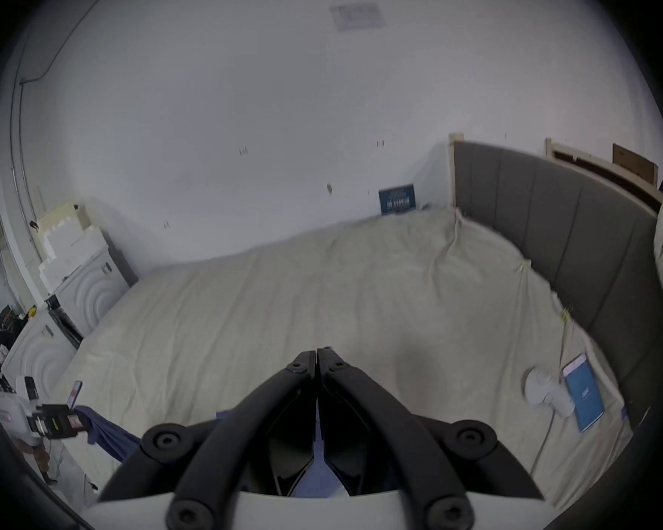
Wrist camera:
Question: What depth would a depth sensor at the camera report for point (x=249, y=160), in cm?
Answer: 87.2cm.

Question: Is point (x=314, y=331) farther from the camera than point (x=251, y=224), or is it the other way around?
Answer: Point (x=251, y=224).

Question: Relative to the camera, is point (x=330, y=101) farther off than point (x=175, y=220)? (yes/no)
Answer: No.

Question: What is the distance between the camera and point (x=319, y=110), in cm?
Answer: 76.7cm.

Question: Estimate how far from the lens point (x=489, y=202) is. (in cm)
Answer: 59.1cm.

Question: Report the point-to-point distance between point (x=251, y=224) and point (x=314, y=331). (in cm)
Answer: 76.2cm.

